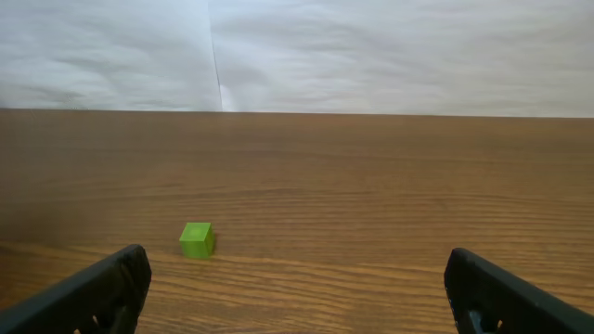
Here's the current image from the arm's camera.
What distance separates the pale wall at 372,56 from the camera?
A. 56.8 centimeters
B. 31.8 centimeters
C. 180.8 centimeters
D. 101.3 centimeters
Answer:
A.
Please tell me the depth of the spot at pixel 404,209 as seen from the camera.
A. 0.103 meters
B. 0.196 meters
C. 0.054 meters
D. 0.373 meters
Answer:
D.
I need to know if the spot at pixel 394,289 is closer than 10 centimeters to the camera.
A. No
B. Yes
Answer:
A.
